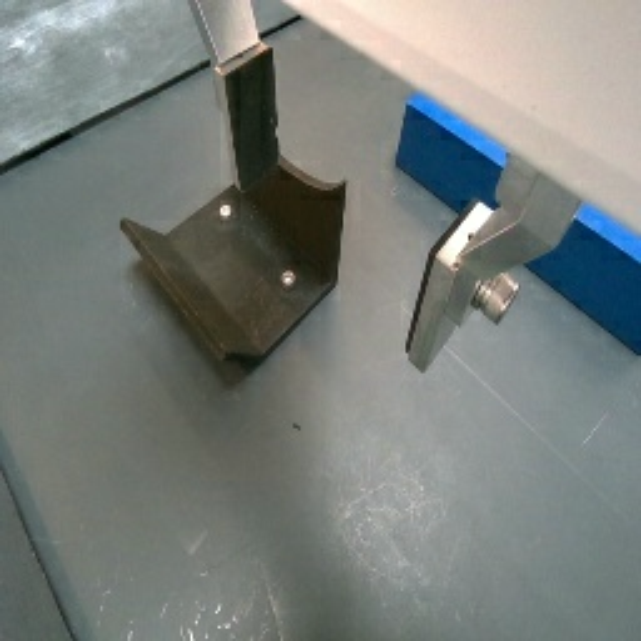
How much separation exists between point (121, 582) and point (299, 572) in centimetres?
9.5

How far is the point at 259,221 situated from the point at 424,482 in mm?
195

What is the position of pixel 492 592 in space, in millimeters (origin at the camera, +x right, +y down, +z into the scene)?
(97, 111, 210)

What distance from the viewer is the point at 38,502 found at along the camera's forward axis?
0.223m

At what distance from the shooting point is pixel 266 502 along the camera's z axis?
0.228 m

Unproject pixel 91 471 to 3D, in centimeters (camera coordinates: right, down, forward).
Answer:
(-13.3, 6.8, 23.2)

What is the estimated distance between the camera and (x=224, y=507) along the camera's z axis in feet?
0.741

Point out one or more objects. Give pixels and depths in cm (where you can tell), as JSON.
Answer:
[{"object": "fixture", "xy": [239, 264], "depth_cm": 30.1}, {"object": "blue board", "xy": [489, 191]}]

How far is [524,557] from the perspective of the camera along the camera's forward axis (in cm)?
21.8

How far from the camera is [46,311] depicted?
0.284 meters

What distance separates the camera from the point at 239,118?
0.157 m

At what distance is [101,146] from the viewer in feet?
1.219

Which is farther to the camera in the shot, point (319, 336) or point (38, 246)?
point (38, 246)

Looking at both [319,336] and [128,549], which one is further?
[319,336]

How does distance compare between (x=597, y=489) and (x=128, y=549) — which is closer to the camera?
(x=128, y=549)

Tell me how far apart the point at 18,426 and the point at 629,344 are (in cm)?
42.2

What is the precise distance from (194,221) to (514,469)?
10.66 inches

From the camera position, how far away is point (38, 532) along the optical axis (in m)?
0.216
